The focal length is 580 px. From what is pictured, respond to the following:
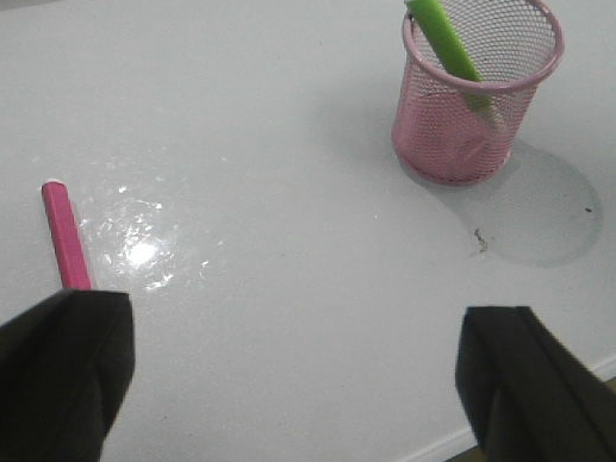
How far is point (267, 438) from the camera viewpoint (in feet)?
1.040

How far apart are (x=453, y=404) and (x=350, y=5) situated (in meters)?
0.322

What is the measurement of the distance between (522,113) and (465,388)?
0.898 ft

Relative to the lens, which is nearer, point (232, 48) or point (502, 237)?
point (502, 237)

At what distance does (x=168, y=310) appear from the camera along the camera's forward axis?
0.352 metres

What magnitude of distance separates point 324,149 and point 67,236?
0.177m

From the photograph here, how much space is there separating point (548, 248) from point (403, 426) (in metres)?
0.145

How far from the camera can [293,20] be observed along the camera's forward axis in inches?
18.46

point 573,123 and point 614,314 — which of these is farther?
point 573,123

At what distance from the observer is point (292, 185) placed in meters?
0.393

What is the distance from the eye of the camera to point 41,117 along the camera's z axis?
42.5 cm

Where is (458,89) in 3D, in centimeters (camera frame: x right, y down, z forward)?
(7.9, -7.5, 30.6)

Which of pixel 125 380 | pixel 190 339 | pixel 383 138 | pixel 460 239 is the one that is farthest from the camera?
pixel 383 138

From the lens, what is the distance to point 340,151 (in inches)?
15.97

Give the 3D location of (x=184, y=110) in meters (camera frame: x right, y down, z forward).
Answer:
(-0.091, -0.089, 0.426)

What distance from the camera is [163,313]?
351 mm

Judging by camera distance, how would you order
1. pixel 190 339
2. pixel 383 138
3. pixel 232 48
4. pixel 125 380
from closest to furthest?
pixel 125 380, pixel 190 339, pixel 383 138, pixel 232 48

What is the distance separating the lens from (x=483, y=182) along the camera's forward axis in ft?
1.282

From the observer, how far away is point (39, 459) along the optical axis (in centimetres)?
7.2

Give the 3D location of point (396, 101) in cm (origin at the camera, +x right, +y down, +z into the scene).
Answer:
(6.5, -9.5, 42.6)

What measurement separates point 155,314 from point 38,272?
0.081 m

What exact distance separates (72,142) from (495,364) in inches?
15.18
